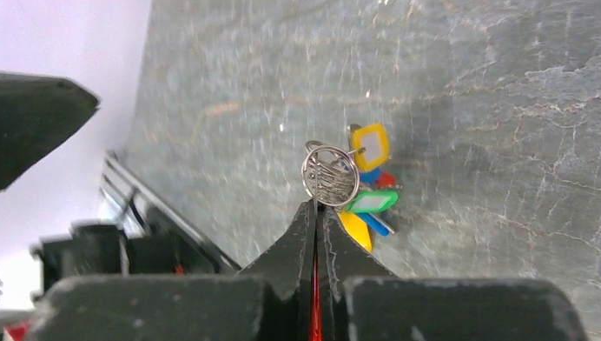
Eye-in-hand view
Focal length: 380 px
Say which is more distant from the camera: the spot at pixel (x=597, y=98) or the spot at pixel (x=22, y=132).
the spot at pixel (x=597, y=98)
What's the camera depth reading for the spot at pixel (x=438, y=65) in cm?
26 centimetres
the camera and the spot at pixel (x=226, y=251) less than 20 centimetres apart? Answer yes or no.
no
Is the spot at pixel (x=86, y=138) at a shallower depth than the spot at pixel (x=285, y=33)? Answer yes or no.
no
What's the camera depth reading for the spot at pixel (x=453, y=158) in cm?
25 centimetres
